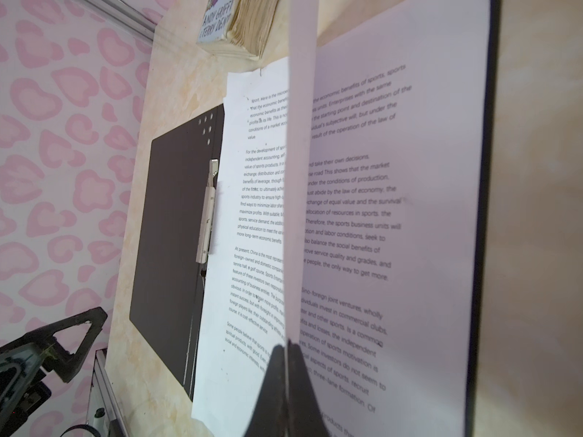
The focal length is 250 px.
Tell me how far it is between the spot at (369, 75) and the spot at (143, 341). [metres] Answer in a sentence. The distance separating the spot at (369, 75) and the spot at (143, 341) is roughly 0.441 m.
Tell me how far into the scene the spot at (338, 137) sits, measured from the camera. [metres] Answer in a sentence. The camera is separated from the spot at (338, 137) by 0.166 m.
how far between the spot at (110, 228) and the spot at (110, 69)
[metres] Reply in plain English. Straight-line distance, the spot at (110, 228) to the spot at (110, 69): 0.344 m.
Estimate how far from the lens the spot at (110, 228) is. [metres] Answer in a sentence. Measured from the camera, the spot at (110, 228) is 0.574 m away.
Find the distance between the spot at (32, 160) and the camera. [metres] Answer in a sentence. From where the picture was taken, the spot at (32, 160) is about 0.473 m away.
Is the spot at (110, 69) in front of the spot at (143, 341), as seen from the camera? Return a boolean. false
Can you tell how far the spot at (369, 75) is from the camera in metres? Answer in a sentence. The camera sees the spot at (369, 75) at a depth of 0.157 m.
